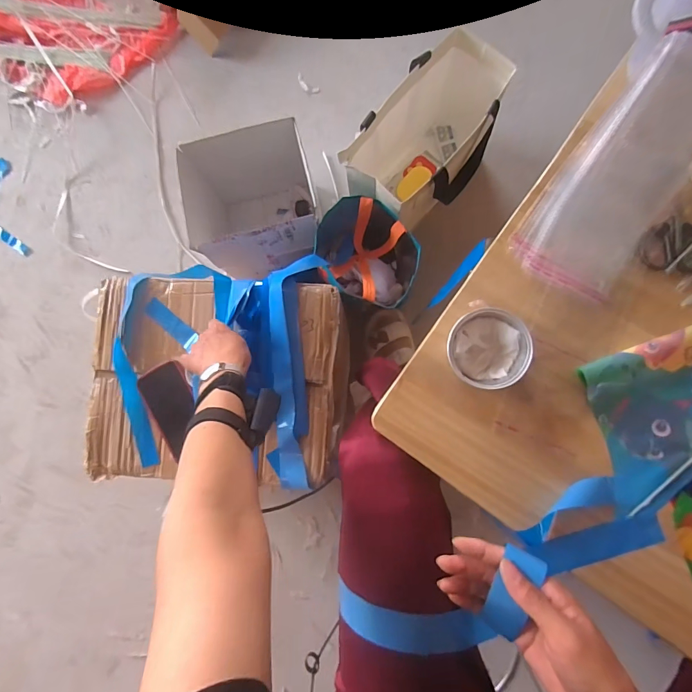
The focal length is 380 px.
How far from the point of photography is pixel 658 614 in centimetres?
38.6

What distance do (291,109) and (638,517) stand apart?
3.947ft

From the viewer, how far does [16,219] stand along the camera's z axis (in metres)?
1.114

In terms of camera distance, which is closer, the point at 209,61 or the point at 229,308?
the point at 229,308

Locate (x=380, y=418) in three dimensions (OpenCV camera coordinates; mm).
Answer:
(38, 81, 427)

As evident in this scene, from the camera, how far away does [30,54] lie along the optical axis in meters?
1.123

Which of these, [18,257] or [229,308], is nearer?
[229,308]

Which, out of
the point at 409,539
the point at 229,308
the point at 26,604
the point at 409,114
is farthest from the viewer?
the point at 26,604

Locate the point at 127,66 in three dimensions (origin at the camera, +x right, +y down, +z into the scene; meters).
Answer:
(-0.638, -0.814, 1.116)

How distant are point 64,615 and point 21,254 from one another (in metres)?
1.011

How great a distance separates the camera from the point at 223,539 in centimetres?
29.3

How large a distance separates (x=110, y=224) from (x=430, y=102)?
91.7 centimetres

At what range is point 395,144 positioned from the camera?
3.072 ft

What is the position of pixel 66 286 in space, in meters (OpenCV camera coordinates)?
(-0.792, -0.169, 1.086)

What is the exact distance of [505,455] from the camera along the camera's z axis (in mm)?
416

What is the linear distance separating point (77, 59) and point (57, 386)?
0.950 meters

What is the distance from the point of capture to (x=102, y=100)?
110.3 centimetres

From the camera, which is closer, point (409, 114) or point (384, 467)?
point (384, 467)

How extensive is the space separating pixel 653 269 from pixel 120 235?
1.197m

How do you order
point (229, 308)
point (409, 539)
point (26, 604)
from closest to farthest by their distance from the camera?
1. point (409, 539)
2. point (229, 308)
3. point (26, 604)

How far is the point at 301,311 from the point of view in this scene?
661 millimetres

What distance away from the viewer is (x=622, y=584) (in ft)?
1.285

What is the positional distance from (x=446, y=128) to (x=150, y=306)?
33.66 inches
